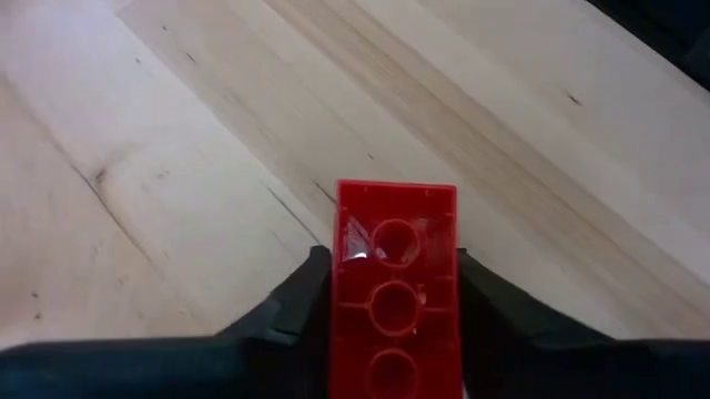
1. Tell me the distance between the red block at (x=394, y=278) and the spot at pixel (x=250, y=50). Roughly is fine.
approximately 4 inches
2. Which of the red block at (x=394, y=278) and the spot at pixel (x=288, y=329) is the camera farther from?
the red block at (x=394, y=278)
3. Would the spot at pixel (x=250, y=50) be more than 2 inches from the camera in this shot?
yes
